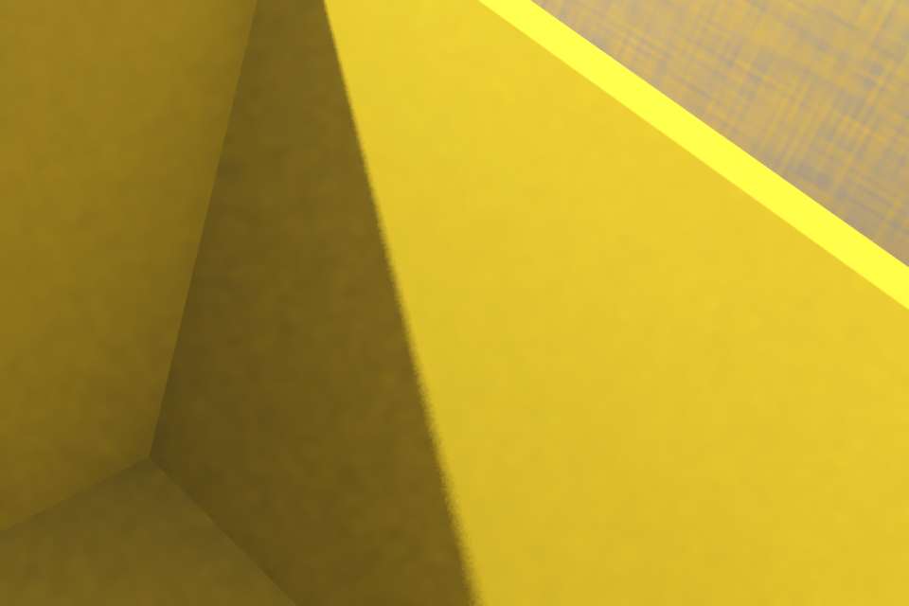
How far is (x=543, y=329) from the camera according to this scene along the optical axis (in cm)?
27.7

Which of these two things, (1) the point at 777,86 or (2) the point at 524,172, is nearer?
(2) the point at 524,172

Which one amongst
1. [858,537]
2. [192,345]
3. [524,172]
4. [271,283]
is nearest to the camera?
[858,537]

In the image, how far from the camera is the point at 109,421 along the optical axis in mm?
357

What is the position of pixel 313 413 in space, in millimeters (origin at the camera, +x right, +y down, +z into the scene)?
(-32, 25, 331)

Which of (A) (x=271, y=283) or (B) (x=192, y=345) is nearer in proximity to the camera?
(A) (x=271, y=283)

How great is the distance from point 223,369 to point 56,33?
4.26 inches

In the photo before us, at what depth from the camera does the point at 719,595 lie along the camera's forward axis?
270mm

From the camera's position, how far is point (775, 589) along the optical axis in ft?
0.858

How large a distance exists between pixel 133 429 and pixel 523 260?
0.137 metres

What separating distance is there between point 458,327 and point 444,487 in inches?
1.53

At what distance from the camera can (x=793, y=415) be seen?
247mm

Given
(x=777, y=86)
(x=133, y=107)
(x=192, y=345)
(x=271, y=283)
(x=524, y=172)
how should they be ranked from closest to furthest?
(x=524, y=172), (x=133, y=107), (x=271, y=283), (x=192, y=345), (x=777, y=86)

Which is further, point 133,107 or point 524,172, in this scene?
point 133,107

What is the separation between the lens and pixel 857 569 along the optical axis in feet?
0.815

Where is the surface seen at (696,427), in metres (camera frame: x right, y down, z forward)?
(0.043, 0.022, 0.261)

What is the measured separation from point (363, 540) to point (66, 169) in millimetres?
108

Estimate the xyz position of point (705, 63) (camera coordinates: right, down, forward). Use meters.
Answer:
(0.122, -0.116, 0.716)

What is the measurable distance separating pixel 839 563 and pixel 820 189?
0.484 metres

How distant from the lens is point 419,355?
0.302 m

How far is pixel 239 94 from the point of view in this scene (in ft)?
1.023

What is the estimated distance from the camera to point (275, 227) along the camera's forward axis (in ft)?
1.045

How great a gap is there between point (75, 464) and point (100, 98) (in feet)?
0.367
